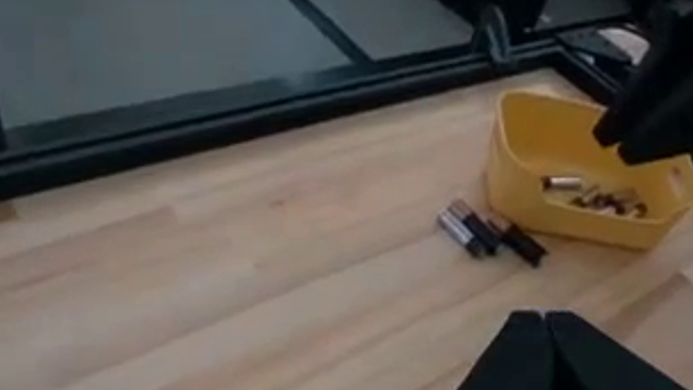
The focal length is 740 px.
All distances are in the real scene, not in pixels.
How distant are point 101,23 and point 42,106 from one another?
15.38 inches

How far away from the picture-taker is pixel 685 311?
48.9 centimetres

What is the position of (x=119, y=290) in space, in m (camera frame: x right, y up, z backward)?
(-0.120, -0.052, -0.426)

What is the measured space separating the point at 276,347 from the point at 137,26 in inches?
73.82

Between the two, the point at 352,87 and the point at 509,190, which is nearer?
the point at 509,190

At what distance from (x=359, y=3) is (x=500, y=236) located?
209.9 cm

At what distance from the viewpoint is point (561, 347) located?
86 mm

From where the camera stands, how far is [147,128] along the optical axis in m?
0.504

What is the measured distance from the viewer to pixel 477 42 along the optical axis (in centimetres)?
68.8

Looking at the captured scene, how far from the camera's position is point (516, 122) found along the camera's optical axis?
562 millimetres

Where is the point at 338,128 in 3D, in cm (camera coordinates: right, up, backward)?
(-0.4, 5.0, -57.4)

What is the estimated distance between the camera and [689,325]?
480 millimetres

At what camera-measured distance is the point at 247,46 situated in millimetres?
2169

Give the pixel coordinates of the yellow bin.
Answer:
(530, 144)

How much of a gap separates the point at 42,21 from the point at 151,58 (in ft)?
0.946

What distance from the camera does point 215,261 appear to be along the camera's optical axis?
45.4 centimetres

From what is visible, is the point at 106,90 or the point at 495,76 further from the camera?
the point at 106,90

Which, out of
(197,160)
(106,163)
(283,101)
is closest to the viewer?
(106,163)
